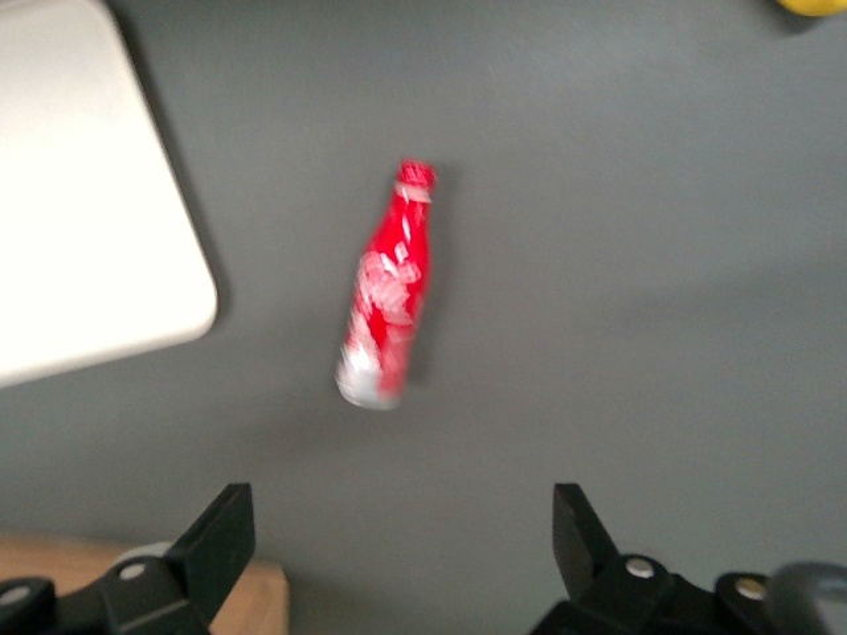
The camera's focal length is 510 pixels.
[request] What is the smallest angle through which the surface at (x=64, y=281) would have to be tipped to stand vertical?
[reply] About 90°.
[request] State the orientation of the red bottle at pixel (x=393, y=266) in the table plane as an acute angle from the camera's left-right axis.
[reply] About 76°.
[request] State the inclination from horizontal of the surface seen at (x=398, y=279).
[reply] About 7°.
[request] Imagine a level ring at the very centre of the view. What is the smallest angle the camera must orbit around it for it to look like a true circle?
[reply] About 17°.
